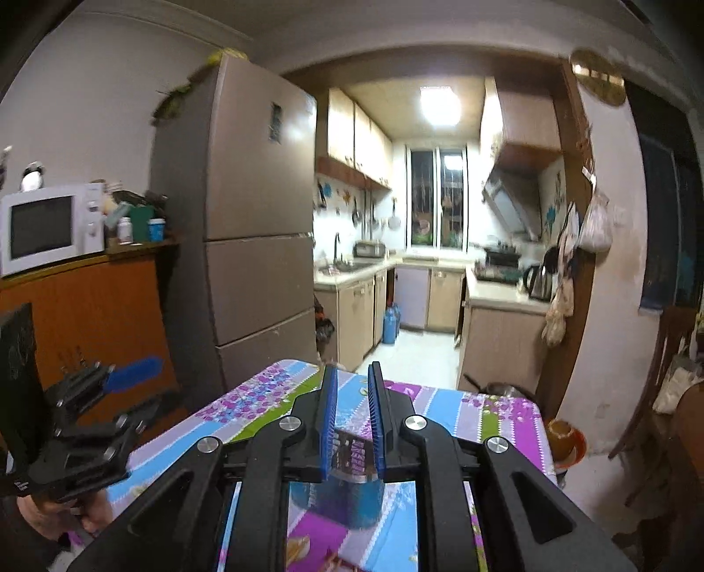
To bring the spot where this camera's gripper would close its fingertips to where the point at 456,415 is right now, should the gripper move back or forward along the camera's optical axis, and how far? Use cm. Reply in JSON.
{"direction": "forward", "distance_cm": 42.2}

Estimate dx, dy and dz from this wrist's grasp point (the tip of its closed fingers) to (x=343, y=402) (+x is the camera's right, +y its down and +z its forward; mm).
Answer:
(-18, 210, 492)

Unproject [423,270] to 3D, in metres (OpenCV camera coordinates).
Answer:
(0.787, -0.311, 2.833)

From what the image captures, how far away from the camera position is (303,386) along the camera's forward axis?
0.690 meters

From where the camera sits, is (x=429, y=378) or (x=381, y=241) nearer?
(x=429, y=378)

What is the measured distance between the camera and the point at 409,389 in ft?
2.200

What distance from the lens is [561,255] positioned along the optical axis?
975 mm

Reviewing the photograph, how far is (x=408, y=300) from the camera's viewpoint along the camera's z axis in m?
2.973

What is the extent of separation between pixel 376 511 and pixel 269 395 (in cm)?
43.0

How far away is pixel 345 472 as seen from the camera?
10.34 inches

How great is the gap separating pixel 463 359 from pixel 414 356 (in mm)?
994

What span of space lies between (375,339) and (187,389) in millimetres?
1802

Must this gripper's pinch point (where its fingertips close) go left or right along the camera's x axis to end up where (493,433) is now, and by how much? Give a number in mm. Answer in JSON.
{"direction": "right", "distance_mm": 304}

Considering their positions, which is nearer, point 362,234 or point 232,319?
point 232,319

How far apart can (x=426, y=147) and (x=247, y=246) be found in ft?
9.882

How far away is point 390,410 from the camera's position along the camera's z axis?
89 mm

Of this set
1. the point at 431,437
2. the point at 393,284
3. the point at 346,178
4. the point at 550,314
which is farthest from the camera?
the point at 393,284

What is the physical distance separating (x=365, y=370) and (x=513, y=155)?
6.317ft

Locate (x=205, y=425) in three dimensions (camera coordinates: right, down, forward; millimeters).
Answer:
(-323, 279, 495)

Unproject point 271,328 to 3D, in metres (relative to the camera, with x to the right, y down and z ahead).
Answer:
(-0.311, 0.111, 1.036)

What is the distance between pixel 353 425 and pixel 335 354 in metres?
1.252

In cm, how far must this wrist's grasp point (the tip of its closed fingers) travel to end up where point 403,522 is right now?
34.2

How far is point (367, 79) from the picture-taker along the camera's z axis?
3.961 ft

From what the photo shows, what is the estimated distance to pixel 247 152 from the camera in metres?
0.786

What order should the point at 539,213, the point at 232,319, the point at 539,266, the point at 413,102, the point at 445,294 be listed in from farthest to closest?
the point at 445,294, the point at 413,102, the point at 539,213, the point at 539,266, the point at 232,319

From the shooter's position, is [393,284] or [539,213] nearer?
[539,213]

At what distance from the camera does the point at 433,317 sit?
2916mm
